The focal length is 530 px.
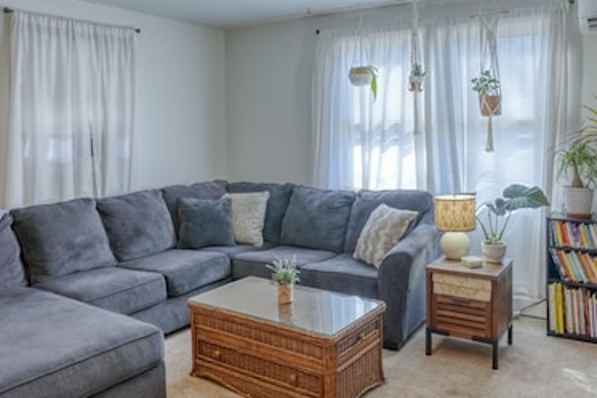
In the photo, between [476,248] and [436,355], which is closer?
[436,355]

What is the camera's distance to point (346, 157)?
15.3ft

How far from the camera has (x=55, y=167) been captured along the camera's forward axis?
3.96 metres

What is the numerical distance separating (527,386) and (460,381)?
13.5 inches

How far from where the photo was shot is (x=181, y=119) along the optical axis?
197 inches

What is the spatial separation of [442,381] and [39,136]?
123 inches

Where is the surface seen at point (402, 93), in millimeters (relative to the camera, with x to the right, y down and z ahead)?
(862, -876, 4354)

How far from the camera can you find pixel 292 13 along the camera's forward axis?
15.2ft

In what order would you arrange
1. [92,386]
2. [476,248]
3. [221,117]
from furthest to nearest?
[221,117] → [476,248] → [92,386]

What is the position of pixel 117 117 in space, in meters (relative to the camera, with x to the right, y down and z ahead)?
(-1.46, -0.66, 4.32)

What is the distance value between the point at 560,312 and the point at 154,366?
8.33 feet

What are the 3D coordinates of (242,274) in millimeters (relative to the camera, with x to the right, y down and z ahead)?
(-415, 557, 4015)

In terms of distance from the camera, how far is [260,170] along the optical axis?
5307 millimetres

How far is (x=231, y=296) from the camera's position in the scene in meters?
3.06

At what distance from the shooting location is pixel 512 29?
12.6ft

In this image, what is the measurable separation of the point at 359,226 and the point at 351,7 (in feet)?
6.13

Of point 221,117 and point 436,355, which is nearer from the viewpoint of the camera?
point 436,355

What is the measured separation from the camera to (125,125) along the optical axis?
4.38 meters

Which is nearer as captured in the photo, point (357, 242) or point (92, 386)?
point (92, 386)

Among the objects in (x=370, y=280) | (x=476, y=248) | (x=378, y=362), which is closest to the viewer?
(x=378, y=362)

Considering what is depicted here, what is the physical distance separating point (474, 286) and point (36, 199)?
303 cm

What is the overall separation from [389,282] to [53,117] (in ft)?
8.75

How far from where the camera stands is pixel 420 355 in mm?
3264
